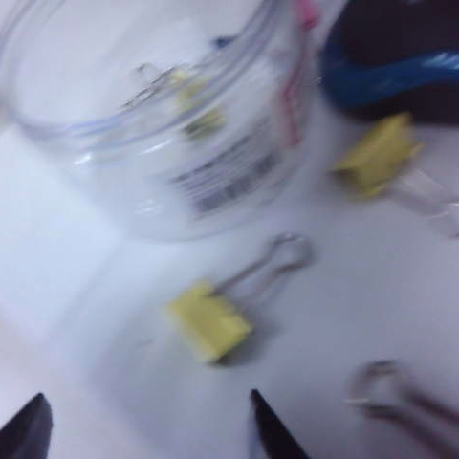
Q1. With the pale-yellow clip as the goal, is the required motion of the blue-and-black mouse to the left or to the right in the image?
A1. Left.

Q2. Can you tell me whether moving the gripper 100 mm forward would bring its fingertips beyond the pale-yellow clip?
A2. Yes.

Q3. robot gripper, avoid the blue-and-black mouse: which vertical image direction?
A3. Down.

